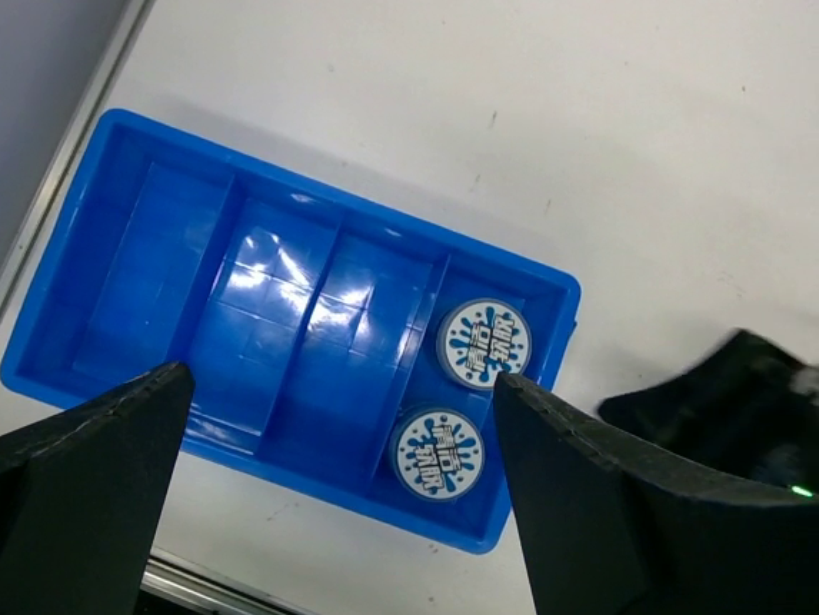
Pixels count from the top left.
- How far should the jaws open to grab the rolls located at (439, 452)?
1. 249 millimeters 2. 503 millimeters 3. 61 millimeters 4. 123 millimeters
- 3
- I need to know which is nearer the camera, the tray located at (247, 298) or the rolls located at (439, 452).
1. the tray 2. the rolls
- 2
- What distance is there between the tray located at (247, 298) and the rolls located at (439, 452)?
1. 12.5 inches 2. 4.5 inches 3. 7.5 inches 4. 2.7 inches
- 3
